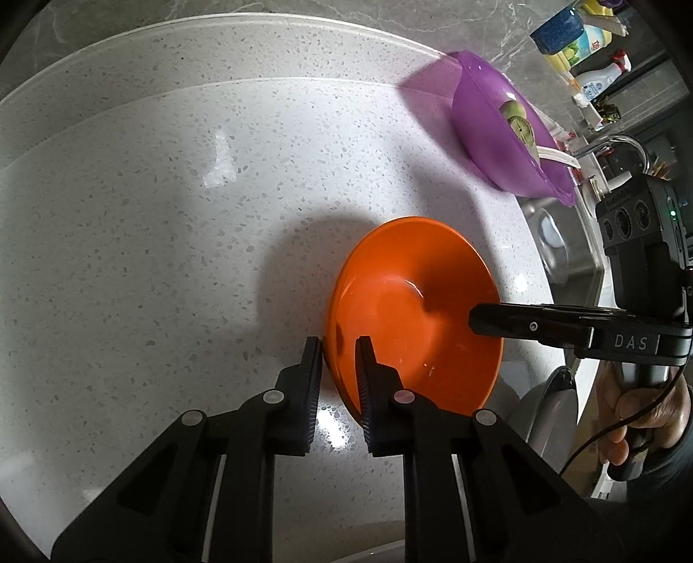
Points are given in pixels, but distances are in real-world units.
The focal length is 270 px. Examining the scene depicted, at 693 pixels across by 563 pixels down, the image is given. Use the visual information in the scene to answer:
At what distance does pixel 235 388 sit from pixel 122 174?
15.7cm

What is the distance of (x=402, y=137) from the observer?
0.234 m

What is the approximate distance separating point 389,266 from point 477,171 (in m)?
0.218

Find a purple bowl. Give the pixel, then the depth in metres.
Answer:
(507, 139), 0.195 metres

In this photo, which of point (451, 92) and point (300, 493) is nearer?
point (300, 493)

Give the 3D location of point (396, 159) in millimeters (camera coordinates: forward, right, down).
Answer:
(222, 49, -114)

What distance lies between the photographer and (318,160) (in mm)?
186

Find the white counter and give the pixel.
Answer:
(152, 238)

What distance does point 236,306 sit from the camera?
0.141 m

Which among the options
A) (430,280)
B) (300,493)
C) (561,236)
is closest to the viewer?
(300,493)

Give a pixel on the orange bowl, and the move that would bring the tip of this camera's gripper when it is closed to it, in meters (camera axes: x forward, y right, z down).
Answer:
(416, 312), offset (0.048, 0.051, -0.016)

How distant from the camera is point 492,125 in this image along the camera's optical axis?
20.1cm

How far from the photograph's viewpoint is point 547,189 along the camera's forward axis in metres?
0.207

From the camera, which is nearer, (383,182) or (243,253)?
(243,253)

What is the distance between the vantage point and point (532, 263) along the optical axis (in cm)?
29.0

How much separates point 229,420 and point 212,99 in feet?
0.721

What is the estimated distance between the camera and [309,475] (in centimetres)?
13.2

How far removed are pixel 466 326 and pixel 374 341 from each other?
2.55 inches

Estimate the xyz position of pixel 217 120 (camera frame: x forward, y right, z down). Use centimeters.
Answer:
(15.7, -9.3, -12.2)

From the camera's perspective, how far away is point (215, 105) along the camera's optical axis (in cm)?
15.8
